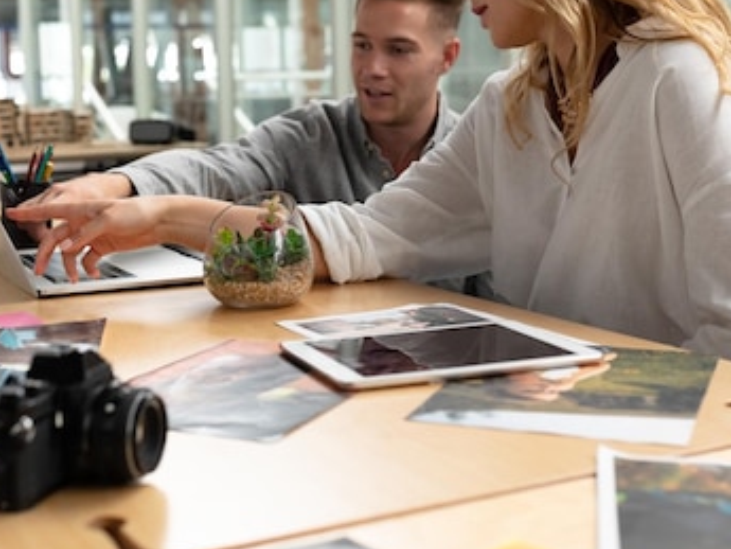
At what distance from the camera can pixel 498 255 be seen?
1.76 m

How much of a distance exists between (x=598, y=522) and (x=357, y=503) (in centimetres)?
16

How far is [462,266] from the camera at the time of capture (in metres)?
1.84

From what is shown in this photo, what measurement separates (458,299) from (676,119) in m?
0.35

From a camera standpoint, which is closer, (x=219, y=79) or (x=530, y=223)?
(x=530, y=223)

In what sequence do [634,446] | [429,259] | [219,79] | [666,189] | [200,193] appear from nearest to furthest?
1. [634,446]
2. [666,189]
3. [429,259]
4. [200,193]
5. [219,79]

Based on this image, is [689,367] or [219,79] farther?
[219,79]

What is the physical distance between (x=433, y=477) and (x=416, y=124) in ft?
5.35

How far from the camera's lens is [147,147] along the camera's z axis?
210 inches

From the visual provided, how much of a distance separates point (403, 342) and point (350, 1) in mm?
4046

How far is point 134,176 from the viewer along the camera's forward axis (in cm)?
212

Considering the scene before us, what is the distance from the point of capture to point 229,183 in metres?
2.35

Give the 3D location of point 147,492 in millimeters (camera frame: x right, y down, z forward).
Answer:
(-151, 152, 829)

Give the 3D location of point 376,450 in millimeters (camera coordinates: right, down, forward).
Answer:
(8, 135, 934)

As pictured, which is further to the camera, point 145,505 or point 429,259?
point 429,259

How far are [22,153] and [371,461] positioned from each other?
424cm

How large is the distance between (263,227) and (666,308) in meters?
0.51

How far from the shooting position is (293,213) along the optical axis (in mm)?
1520

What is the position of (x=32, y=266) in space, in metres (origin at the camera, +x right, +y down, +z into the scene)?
(-0.51, -0.01, 1.82)

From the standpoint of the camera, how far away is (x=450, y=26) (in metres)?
2.54

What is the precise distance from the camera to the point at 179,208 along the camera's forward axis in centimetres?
171

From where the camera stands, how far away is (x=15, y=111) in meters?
6.10

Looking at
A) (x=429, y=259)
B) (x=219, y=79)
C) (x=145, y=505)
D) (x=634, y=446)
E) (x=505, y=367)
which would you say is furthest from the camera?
(x=219, y=79)
